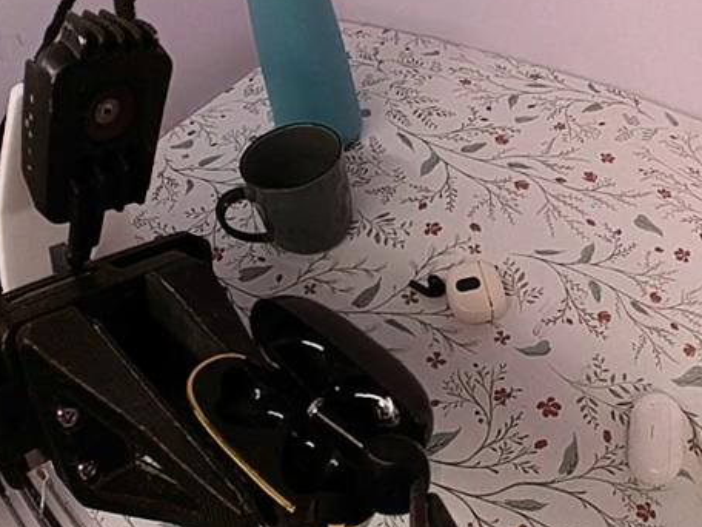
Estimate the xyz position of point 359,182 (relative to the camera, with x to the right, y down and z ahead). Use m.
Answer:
(0.009, -0.082, 0.533)

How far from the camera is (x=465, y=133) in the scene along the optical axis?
1.843ft

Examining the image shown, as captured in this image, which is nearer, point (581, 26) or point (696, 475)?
point (696, 475)

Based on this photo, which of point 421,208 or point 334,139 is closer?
point 334,139

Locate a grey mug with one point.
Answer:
(290, 188)

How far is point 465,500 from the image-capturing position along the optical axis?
1.048 feet

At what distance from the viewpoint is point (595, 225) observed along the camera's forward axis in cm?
44.8

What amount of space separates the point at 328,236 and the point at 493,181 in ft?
0.578

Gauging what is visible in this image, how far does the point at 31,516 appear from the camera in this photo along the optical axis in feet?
1.124

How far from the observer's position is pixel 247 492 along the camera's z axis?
106 mm

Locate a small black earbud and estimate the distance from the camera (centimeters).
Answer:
(390,466), 9.7 centimeters

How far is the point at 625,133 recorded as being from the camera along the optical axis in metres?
0.525

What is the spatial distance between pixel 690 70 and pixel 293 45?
1.486 feet

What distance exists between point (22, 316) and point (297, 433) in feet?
0.273

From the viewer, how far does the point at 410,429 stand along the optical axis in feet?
0.344

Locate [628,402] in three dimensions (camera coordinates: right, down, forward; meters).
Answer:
(0.202, 0.103, 0.339)

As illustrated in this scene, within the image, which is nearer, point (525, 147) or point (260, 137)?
point (260, 137)

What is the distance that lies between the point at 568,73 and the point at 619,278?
0.336 metres

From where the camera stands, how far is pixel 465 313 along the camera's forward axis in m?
0.398
